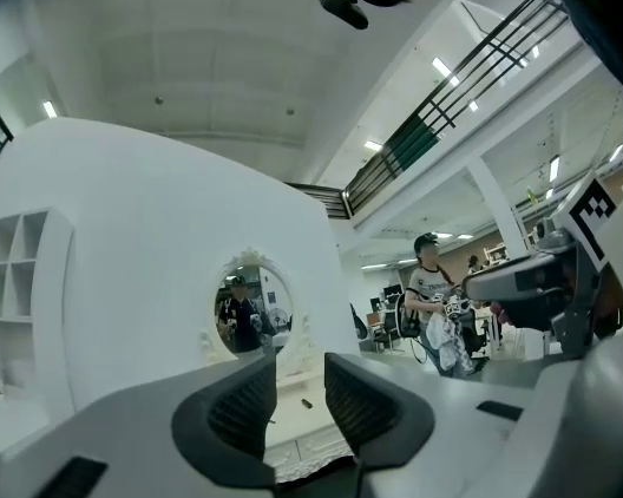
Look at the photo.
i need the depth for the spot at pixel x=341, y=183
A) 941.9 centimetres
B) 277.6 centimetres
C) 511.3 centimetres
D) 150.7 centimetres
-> C) 511.3 centimetres
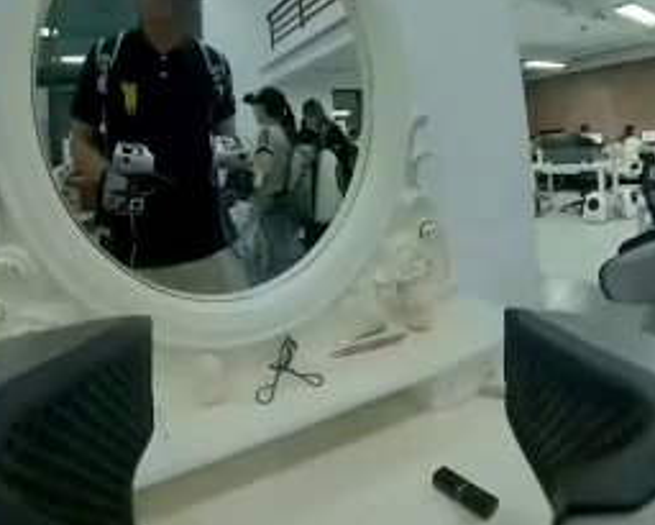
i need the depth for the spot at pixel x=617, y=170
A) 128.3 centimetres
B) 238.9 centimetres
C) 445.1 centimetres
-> C) 445.1 centimetres
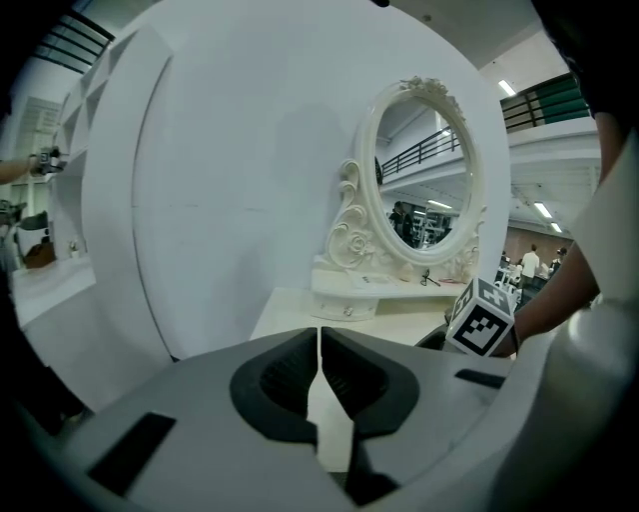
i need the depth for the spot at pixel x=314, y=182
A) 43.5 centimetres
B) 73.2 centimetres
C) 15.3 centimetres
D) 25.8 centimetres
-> A) 43.5 centimetres
